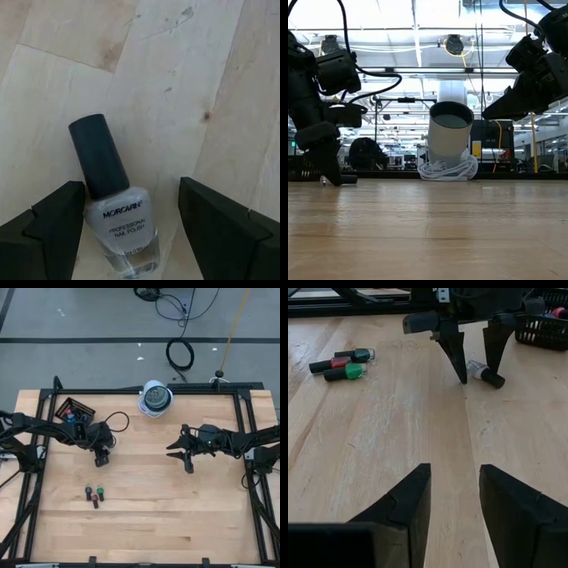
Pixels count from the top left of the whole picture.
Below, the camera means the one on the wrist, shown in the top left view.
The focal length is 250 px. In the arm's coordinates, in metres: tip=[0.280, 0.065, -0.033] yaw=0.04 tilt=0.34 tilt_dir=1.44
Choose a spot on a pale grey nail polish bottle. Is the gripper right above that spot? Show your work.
Pale grey nail polish bottle: at (121, 221)
Where the gripper would land: (130, 186)
Offset right in the image ≈ -0.007 m
Offset up in the image ≈ -0.008 m
Image right, in the arm's axes = (cos(yaw), sin(yaw)) = (cos(0.04), sin(0.04)) = (0.999, 0.040)
Image up, in the arm's axes = (-sin(yaw), cos(yaw)) = (-0.040, 0.999)
Move = offset right × image right + offset up × image up = -0.007 × (0.999, 0.040) + (-0.008) × (-0.040, 0.999) = (-0.007, -0.008) m
Target = tip + move = (0.280, 0.065) + (-0.007, -0.008) = (0.273, 0.057) m
Length of the move = √((-0.007)² + (-0.008)²) = 0.011 m
Lined up (within 0.02 m)? 0.011 < 0.02, so yes
